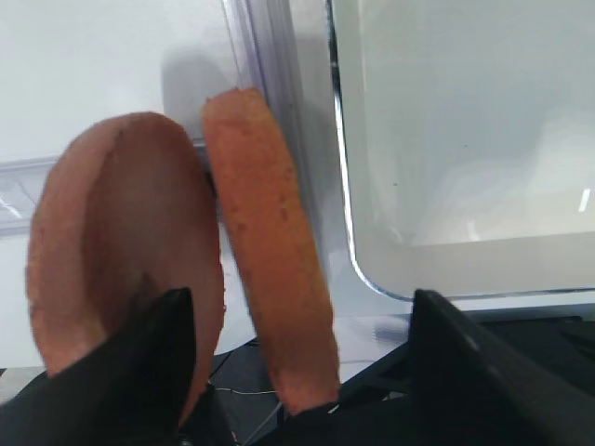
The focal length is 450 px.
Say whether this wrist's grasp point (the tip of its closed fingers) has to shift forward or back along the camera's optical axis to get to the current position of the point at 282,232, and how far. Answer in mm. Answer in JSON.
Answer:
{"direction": "back", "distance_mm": 29}

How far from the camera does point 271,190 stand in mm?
94

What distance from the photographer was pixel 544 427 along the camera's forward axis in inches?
2.42

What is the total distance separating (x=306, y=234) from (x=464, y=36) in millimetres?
99

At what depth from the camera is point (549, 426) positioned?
0.202 ft

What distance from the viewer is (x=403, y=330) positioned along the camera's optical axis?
541mm

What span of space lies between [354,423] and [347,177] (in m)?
0.268

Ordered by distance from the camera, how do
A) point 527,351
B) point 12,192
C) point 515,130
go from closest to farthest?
point 515,130 < point 12,192 < point 527,351

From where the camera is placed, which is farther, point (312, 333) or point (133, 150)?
point (133, 150)

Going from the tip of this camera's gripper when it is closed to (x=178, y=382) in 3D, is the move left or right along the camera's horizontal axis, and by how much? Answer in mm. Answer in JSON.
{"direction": "left", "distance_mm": 29}

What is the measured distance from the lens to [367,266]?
0.186 meters

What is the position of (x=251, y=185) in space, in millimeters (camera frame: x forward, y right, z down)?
(95, -10, -3)

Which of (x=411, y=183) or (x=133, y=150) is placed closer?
(x=133, y=150)

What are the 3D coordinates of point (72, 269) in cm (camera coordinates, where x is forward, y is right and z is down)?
(9.7, -4.8, 1.4)

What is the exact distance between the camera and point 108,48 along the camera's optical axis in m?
0.160

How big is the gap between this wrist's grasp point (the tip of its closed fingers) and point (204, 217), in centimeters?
6.4

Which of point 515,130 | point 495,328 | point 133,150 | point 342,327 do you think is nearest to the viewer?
point 133,150

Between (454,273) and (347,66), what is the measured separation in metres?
0.095

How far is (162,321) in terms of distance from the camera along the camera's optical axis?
0.318 ft

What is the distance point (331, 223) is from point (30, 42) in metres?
0.131

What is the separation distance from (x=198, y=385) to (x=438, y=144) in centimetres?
12.0

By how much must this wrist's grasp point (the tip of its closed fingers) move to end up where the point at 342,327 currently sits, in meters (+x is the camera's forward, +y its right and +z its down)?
(0.427, 0.052, 0.123)

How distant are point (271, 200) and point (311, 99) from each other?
0.268 feet

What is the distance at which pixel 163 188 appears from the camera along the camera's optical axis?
13.7 centimetres

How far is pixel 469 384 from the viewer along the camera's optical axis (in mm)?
83

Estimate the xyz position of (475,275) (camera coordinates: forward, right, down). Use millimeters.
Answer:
(186, 72, 30)
